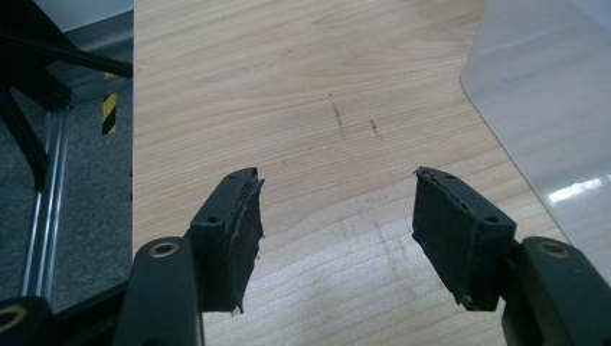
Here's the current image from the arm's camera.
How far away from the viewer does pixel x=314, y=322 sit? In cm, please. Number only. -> 16.1
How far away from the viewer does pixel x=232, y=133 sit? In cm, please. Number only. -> 22.4
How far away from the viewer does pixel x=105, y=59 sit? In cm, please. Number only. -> 109.2
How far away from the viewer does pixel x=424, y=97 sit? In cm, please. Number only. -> 21.4
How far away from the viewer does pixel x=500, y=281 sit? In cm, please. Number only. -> 7.4
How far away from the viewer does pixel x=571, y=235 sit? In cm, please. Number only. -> 16.0
